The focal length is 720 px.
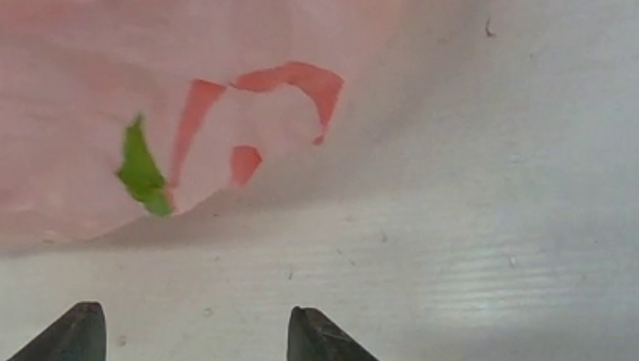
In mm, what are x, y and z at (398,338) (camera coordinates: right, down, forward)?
(27, 56, 260)

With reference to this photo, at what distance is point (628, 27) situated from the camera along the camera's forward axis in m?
0.266

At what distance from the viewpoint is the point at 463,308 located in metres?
0.256

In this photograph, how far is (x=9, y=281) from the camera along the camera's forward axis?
1.084 ft

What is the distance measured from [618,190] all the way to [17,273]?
0.842 feet

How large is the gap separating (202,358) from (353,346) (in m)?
0.182

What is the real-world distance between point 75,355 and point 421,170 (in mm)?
187

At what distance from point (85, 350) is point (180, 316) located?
17.9 centimetres

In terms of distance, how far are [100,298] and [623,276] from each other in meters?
0.204

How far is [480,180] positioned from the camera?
26.8 cm

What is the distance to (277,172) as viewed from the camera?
29.7 centimetres

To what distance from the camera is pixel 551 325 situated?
24.5cm

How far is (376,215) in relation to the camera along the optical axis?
0.277 meters

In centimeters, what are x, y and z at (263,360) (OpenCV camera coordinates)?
(-2.2, 6.9, 27.5)

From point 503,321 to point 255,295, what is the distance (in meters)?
0.093

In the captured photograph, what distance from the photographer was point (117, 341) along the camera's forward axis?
0.300m

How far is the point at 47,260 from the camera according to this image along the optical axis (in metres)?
0.326

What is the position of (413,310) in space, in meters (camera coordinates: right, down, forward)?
(0.032, 0.046, 0.261)
